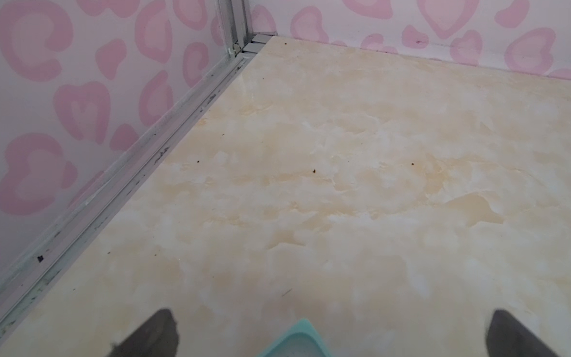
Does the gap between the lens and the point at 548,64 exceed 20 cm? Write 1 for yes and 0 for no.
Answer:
1
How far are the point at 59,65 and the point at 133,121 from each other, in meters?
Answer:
0.093
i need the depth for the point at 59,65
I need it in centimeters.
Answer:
29.6
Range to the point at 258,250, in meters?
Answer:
0.237
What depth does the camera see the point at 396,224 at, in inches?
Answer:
9.4
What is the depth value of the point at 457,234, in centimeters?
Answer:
22.7
